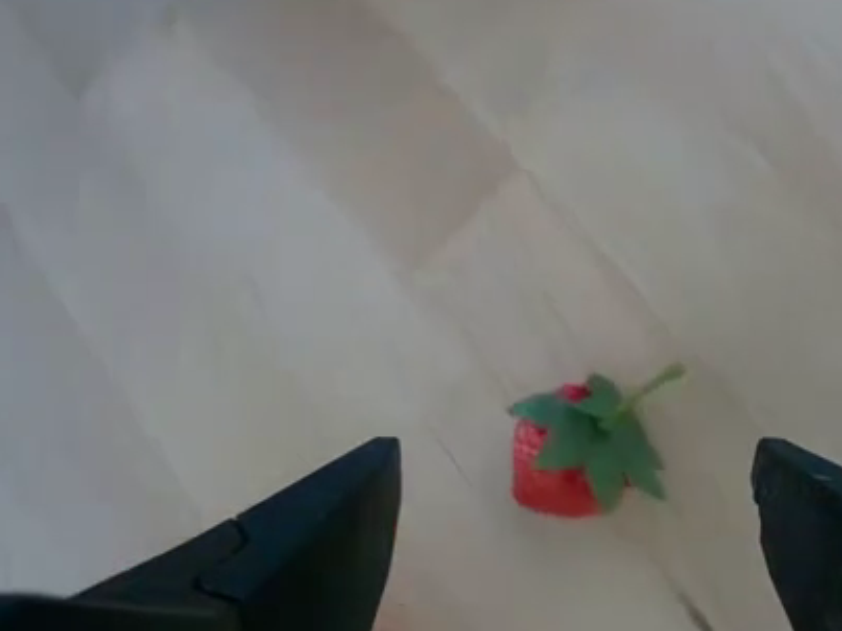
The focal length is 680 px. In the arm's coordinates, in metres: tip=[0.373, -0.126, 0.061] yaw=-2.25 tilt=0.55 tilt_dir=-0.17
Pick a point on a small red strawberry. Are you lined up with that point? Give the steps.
Small red strawberry: pixel (586, 456)
Spot straight below the gripper: (628, 457)
Error right in the image ~ -0.010 m
Error up in the image ~ 0.001 m
Image right, in the arm's axes = (cos(yaw), sin(yaw)) = (cos(-2.25), sin(-2.25)) = (-0.628, -0.778)
Image up, in the arm's axes = (-sin(yaw), cos(yaw)) = (0.778, -0.628)
Move = error right * image right + error up * image up = -0.010 * (-0.628, -0.778) + 0.001 * (0.778, -0.628) = (0.007, 0.007) m
New position = tip + move = (0.373, -0.126) + (0.007, 0.007) = (0.380, -0.119) m
Distance to move = sqrt(0.007**2 + 0.007**2) = 0.010 m
Lined up (within 0.02 m)? 0.010 < 0.02, so yes
